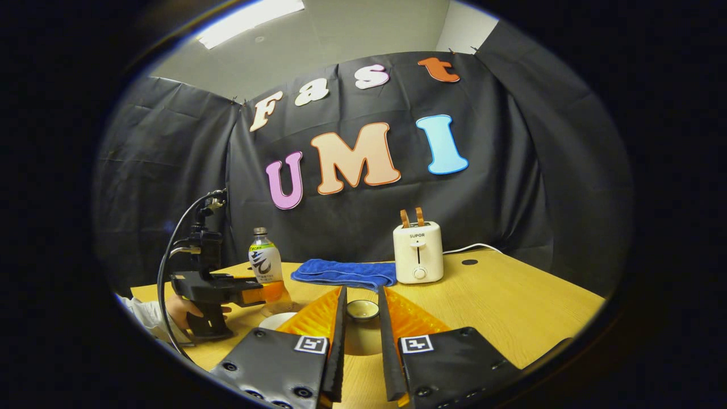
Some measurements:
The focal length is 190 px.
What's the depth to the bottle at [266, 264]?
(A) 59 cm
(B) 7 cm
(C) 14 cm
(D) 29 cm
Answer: (D)
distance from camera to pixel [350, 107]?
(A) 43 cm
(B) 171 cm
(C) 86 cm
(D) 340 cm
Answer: (C)
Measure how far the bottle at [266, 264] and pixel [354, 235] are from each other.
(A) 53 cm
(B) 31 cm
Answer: (A)
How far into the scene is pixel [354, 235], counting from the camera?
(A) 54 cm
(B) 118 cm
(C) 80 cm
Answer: (C)
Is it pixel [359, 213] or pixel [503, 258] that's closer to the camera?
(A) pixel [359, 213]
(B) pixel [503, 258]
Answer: (B)
